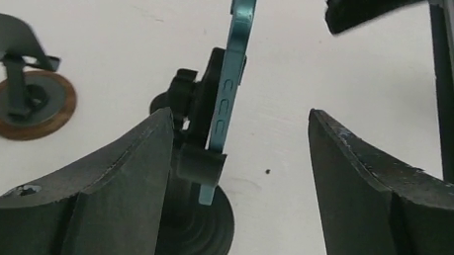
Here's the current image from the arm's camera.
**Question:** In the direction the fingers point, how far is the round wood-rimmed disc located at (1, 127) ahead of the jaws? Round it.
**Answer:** Roughly 13 cm.

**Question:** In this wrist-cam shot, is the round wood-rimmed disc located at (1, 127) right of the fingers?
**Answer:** Nope.

